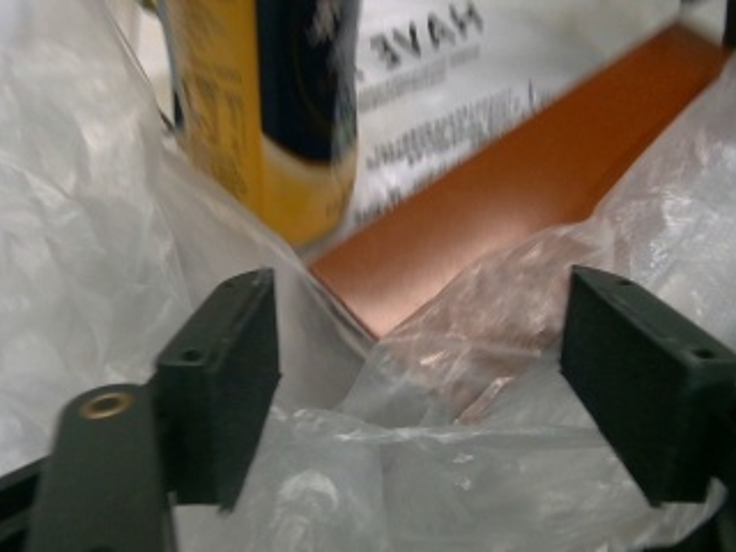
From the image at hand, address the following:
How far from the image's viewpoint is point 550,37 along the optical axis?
250mm

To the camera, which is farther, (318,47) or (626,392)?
(318,47)

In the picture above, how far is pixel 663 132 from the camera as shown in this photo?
16.0 centimetres

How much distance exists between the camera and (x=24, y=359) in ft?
0.454

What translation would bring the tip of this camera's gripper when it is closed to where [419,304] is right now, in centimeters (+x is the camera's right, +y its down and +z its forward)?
(0.3, 0.0, 1.5)

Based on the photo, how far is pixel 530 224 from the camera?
0.465 feet

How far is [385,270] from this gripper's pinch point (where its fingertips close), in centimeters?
2.2

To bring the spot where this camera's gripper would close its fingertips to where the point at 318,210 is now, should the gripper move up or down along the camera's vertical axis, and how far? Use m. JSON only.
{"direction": "up", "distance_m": 0.029}

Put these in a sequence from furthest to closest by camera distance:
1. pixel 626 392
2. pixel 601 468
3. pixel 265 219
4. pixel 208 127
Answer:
pixel 265 219 → pixel 208 127 → pixel 601 468 → pixel 626 392

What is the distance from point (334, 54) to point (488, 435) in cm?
10.0

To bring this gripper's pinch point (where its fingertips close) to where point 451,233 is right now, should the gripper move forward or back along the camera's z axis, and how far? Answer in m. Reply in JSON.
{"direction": "forward", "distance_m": 0.025}

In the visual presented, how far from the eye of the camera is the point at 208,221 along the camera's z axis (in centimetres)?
16.6

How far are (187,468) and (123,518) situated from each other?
2.1cm

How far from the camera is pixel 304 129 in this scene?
0.138 meters

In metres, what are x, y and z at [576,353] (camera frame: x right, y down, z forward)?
(0.038, 0.014, 0.092)

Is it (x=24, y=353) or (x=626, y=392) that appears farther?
(x=24, y=353)

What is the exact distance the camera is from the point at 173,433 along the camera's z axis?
0.217 ft

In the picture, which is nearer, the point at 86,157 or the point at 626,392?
the point at 626,392

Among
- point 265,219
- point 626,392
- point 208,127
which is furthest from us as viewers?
point 265,219

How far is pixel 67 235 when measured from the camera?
0.160m

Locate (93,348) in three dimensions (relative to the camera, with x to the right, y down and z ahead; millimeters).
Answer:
(-78, 21, 142)

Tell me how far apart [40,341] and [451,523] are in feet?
0.400

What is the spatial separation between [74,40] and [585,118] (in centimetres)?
21.6

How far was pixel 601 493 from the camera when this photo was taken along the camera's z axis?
0.111 meters

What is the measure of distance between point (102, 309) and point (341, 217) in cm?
8.2

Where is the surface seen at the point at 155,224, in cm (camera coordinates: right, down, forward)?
(-7.1, -1.7, 16.6)

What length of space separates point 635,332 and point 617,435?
0.058 feet
